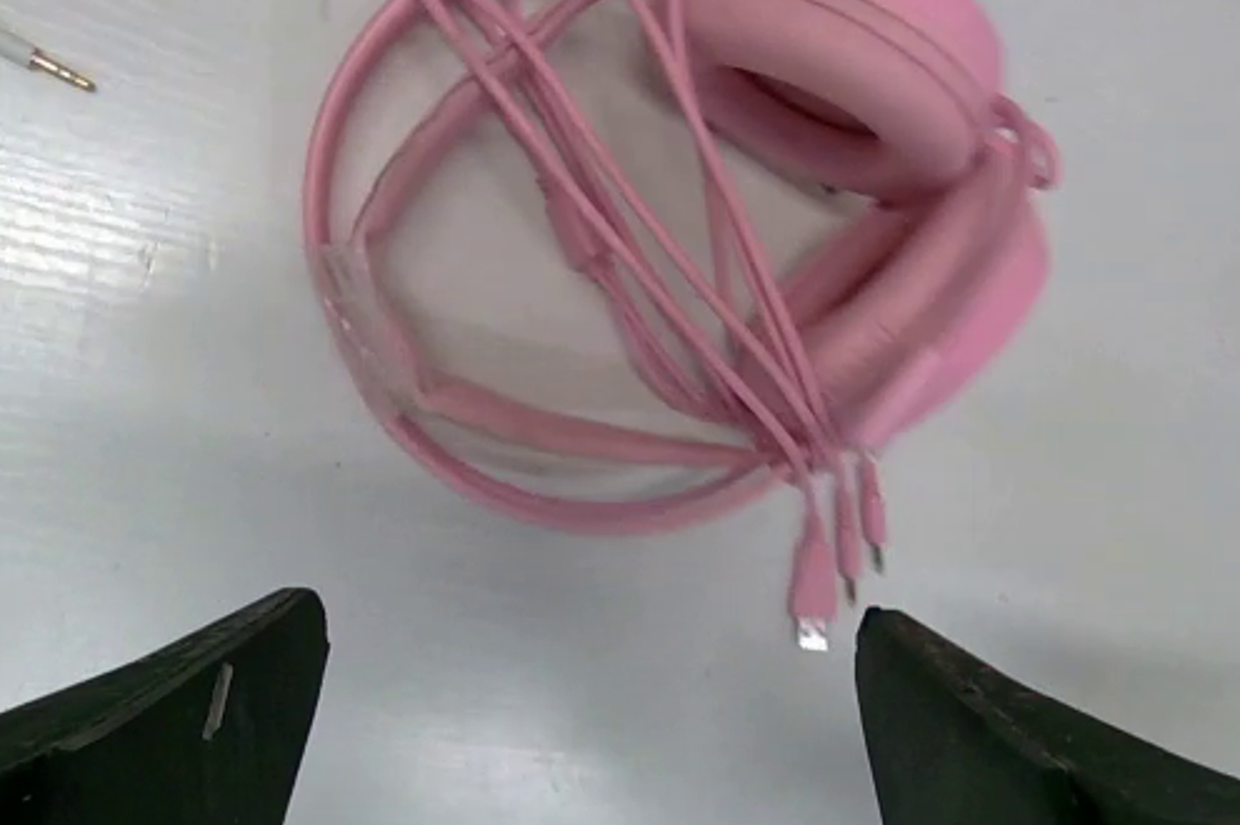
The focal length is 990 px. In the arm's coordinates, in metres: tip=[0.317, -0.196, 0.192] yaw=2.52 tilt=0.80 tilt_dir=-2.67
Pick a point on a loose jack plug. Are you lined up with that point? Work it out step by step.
Loose jack plug: at (26, 56)
Going straight down, the gripper lands at: (364, 464)
Error right in the image ≈ -0.083 m
Error up in the image ≈ 0.114 m
Image right, in the arm's axes = (cos(yaw), sin(yaw)) = (cos(2.52), sin(2.52)) = (-0.813, 0.582)
Image up, in the arm's axes = (-sin(yaw), cos(yaw)) = (-0.582, -0.813)
Move = error right · image right + error up · image up = -0.083 · (-0.813, 0.582) + 0.114 · (-0.582, -0.813) = (0.001, -0.141) m
New position = tip + move = (0.317, -0.196) + (0.001, -0.141) = (0.318, -0.337) m
Distance to move = √(0.001² + (-0.141)²) = 0.141 m
Lined up (within 0.02 m)? 0.141 ≥ 0.02, so no
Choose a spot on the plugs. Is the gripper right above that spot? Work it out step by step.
Plugs: at (828, 566)
Going straight down, the gripper lands at: (364, 464)
Error right in the image ≈ 0.179 m
Error up in the image ≈ -0.050 m
Image right, in the arm's axes = (cos(yaw), sin(yaw)) = (cos(2.52), sin(2.52)) = (-0.813, 0.582)
Image up, in the arm's axes = (-sin(yaw), cos(yaw)) = (-0.582, -0.813)
Move = error right · image right + error up · image up = 0.179 · (-0.813, 0.582) + (-0.050) · (-0.582, -0.813) = (-0.116, 0.145) m
New position = tip + move = (0.317, -0.196) + (-0.116, 0.145) = (0.201, -0.051) m
Distance to move = √((-0.116)² + 0.145²) = 0.186 m
Lined up (within 0.02 m)? 0.186 ≥ 0.02, so no
